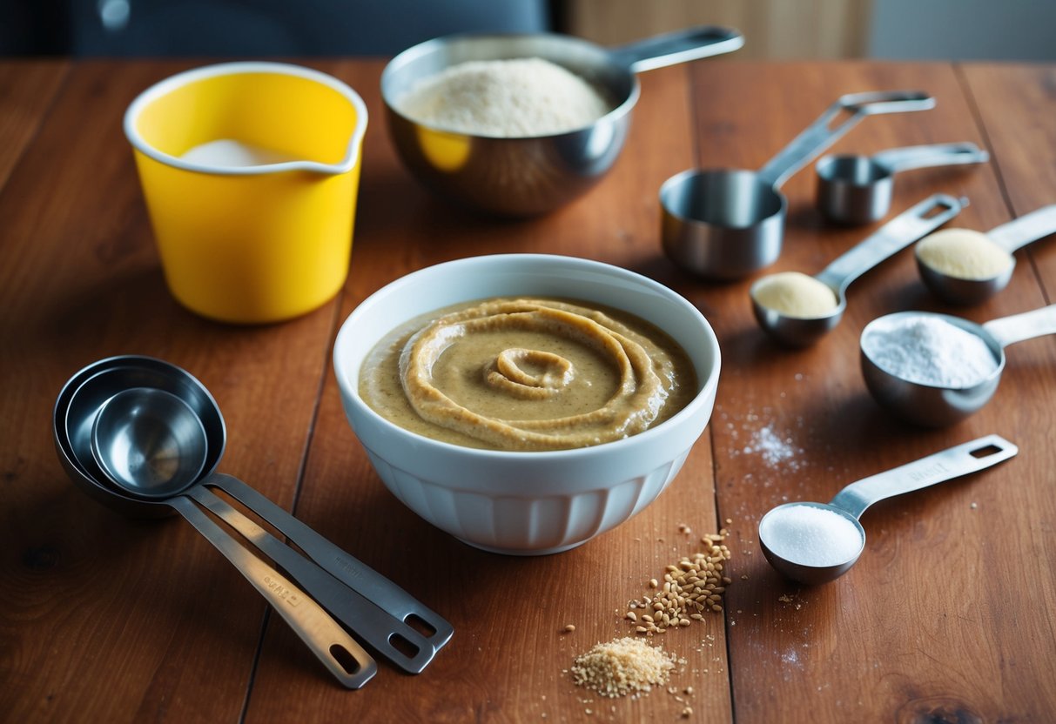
How wide is the yellow measuring pitcher @ <249, 184>, so I know how far to open the claw?
=> Around 4.5 inches, I'd say.
Estimate the white ceramic bowl @ <527, 479>'s real width, not how big it looks in the image.
=> Around 5.0 inches, I'd say.
